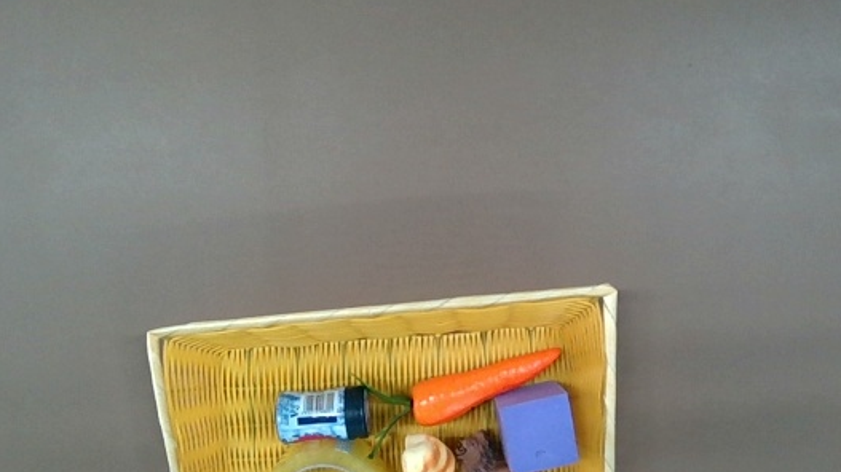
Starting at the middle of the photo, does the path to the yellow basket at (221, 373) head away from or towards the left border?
towards
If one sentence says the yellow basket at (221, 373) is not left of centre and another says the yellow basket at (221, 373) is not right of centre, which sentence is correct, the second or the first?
the second
